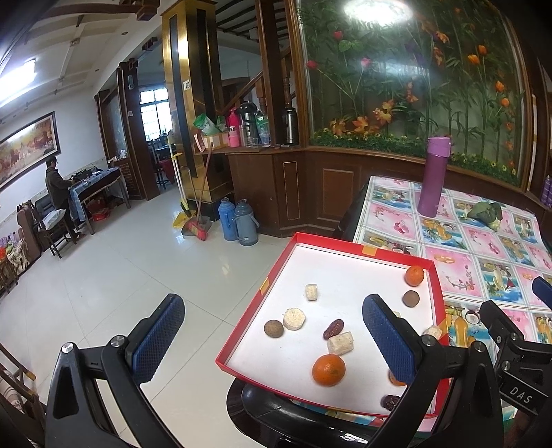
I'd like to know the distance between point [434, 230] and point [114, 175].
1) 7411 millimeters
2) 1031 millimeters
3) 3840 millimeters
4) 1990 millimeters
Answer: 3
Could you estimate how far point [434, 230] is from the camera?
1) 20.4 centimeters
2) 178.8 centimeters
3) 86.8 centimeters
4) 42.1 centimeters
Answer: 4
